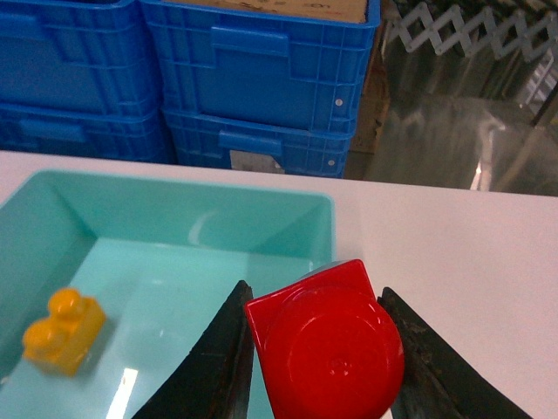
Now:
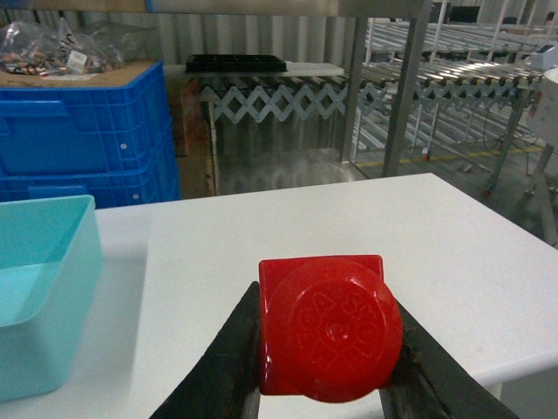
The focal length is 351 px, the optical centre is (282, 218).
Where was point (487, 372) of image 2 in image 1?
out of view
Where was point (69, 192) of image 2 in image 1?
[262, 145]
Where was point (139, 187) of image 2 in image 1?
[340, 154]
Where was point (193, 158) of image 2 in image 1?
[369, 100]
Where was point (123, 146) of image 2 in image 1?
[338, 102]
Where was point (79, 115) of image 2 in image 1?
[301, 56]
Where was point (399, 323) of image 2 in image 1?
on the gripper
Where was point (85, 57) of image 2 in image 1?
out of view
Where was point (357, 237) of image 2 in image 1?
out of view
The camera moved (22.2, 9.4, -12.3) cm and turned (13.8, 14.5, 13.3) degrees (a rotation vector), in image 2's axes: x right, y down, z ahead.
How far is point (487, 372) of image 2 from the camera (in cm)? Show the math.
In image 1: out of view, so can't triangulate
Depth ≈ 38.1 cm
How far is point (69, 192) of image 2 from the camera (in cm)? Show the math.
In image 1: (262, 145)
Lens distortion: small
Without the rotation = (262, 145) rotated by (-13.8, -14.5, -13.3) degrees = (164, 246)
Shift in x = 164 - 69 = 95 px
Pixels from centre = 164 - 282 = -118 px
Depth = (focal length · move right - pixels from centre · move ahead) / shift = (351 · 22.2 - (-118) · (-12.3)) / 95 = (7792.2 - 1451.4) / 95 = 6340.8 / 95 = 66.7 cm
